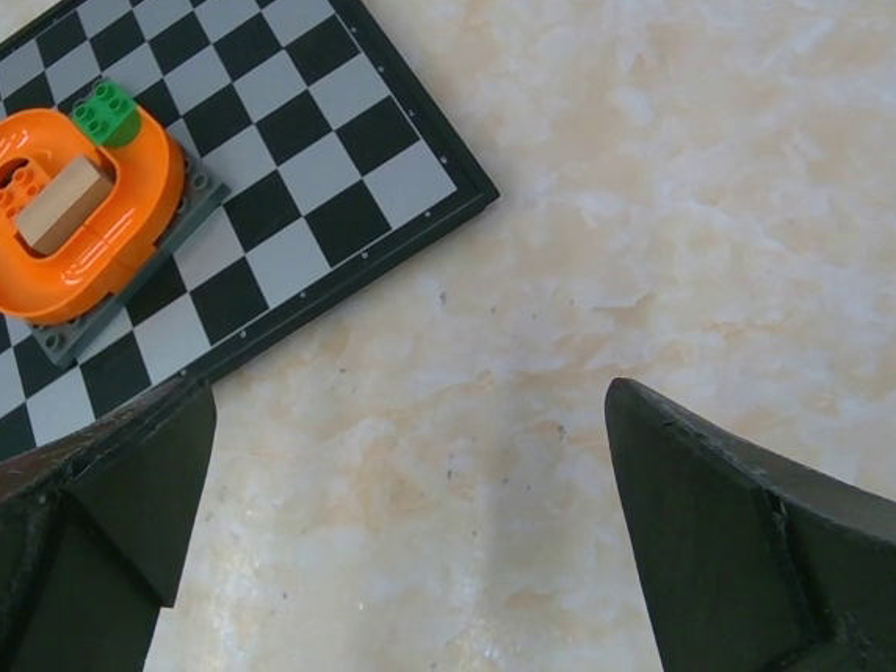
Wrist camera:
Q: Estimate how much forward motion is left before the fingertips come level with the chessboard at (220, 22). (Unit: centimetres)
A: 31.2 cm.
Q: How should I move, left or right, to get my gripper in line with the chessboard?
A: Left.
